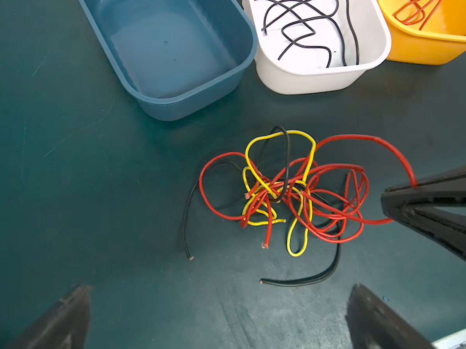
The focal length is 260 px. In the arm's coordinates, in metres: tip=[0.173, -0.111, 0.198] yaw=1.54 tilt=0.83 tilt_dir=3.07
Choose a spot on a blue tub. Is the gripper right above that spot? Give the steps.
Blue tub: at (173, 28)
Spot straight below the gripper: (203, 276)
Error right in the image ≈ -0.047 m
Error up in the image ≈ 0.308 m
Image right, in the arm's axes = (cos(yaw), sin(yaw)) = (cos(1.54), sin(1.54)) = (0.031, 1.000)
Image up, in the arm's axes = (-sin(yaw), cos(yaw)) = (-1.000, 0.031)
Move = error right × image right + error up × image up = -0.047 × (0.031, 1.000) + 0.308 × (-1.000, 0.031) = (-0.309, -0.037) m
Target = tip + move = (0.173, -0.111) + (-0.309, -0.037) = (-0.136, -0.148) m
Length of the move = √((-0.309)² + (-0.037)²) = 0.311 m
Lined up (within 0.02 m)? 0.311 ≥ 0.02, so no
